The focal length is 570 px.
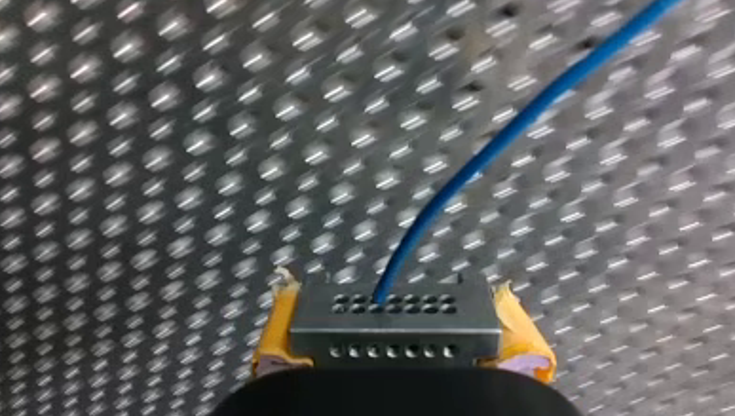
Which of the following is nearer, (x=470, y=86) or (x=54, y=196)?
(x=470, y=86)

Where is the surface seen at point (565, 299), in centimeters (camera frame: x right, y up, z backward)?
(8.6, -4.0, -24.6)

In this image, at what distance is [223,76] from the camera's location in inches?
8.02

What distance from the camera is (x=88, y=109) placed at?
21.6 centimetres

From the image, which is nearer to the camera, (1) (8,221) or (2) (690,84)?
(2) (690,84)

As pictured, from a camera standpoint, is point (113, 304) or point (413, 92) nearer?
point (413, 92)

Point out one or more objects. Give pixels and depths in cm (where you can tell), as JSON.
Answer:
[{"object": "blue cable", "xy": [511, 137]}, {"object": "perforated table", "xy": [122, 173], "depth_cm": 23.1}]

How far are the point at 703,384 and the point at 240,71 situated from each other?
252 millimetres

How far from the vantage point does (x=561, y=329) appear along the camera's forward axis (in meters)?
0.26

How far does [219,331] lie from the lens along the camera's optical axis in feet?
0.92

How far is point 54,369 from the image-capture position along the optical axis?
308 millimetres

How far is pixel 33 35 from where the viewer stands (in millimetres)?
202

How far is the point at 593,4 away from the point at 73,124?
188 millimetres

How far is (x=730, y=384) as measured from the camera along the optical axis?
26.5 cm

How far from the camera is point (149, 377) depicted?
304 millimetres

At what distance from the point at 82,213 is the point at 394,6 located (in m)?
0.16

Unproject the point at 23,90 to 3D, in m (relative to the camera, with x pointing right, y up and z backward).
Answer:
(-0.125, 0.043, -0.215)
